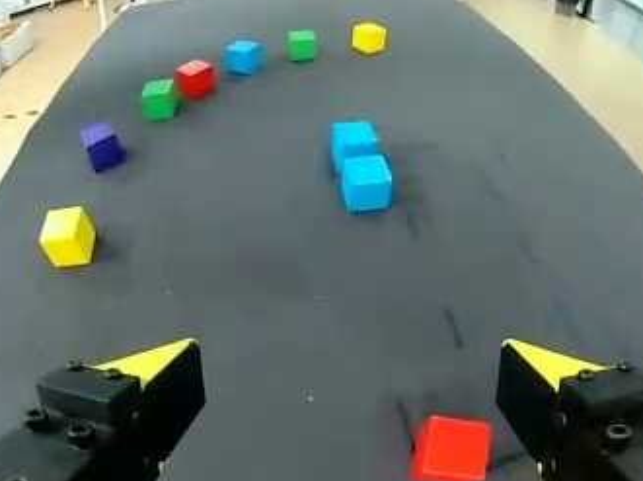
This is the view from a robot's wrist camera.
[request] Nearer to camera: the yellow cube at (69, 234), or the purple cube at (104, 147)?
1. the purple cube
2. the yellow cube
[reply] 2. the yellow cube
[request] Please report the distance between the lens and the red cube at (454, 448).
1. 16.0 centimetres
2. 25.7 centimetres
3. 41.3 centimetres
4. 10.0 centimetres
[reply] 1. 16.0 centimetres
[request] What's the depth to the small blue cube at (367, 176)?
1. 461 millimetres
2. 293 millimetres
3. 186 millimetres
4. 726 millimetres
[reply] 2. 293 millimetres
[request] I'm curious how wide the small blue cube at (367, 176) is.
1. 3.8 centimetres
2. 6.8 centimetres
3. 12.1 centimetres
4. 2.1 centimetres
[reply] 1. 3.8 centimetres
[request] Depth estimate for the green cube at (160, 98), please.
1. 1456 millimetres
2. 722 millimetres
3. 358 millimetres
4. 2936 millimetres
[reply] 3. 358 millimetres
